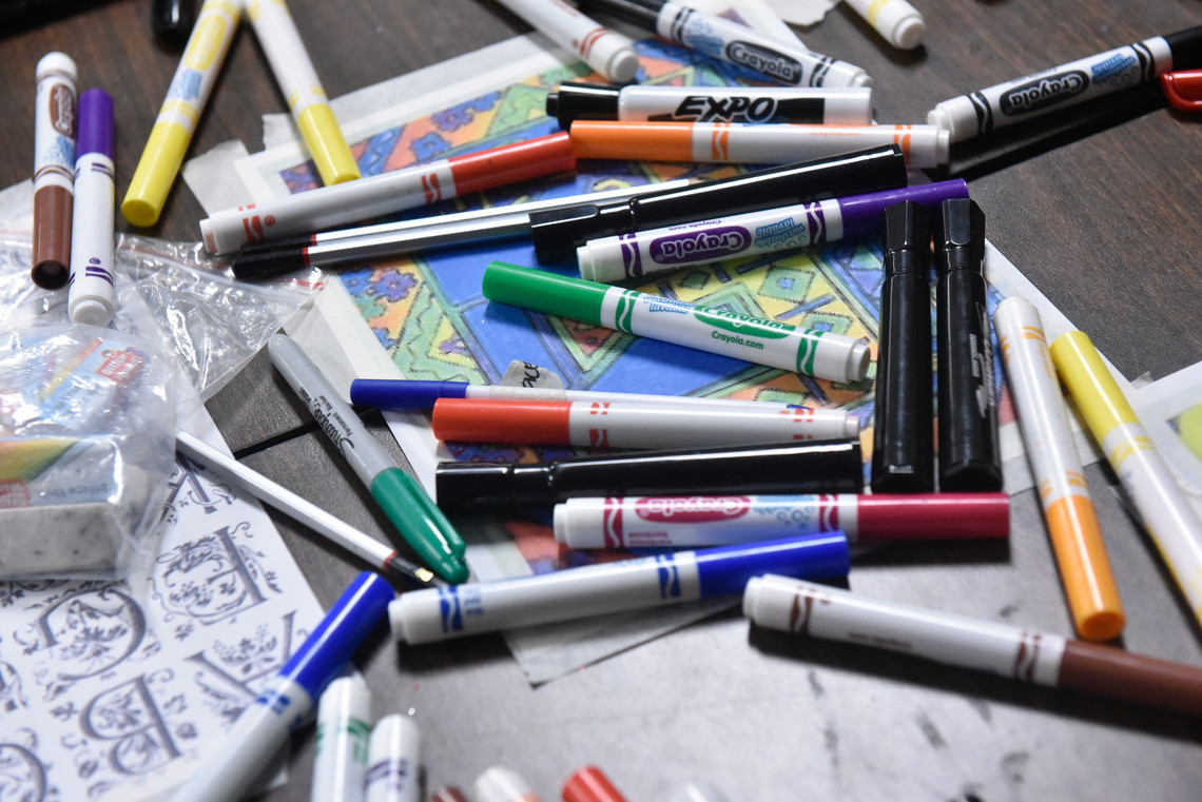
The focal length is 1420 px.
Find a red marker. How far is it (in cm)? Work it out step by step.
Pixel: (634, 424)
Endpoints: (431, 421), (857, 428)
Size in pixels = sqrt((857 - 431)**2 + (428 - 421)**2) = 426 px
Actual size ~ 13.1 cm
Depth = focal length * actual size / size in pixels = 1420 * 13.1 / 426 = 43.7 cm
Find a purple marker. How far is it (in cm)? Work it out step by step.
Pixel: (749, 233)
Endpoints: (583, 266), (965, 190)
Size in pixels = sqrt((965 - 583)**2 + (266 - 190)**2) = 389 px
Actual size ~ 13.2 cm
Depth = focal length * actual size / size in pixels = 1420 * 13.2 / 389 = 48.2 cm
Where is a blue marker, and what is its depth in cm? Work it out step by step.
Pixel: (612, 586)
Endpoints: (388, 619), (847, 550)
Size in pixels = sqrt((847 - 388)**2 + (619 - 550)**2) = 464 px
Actual size ~ 13.3 cm
Depth = focal length * actual size / size in pixels = 1420 * 13.3 / 464 = 40.7 cm
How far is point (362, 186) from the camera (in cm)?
51.5
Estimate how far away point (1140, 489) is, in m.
0.41
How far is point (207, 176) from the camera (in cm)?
53.9
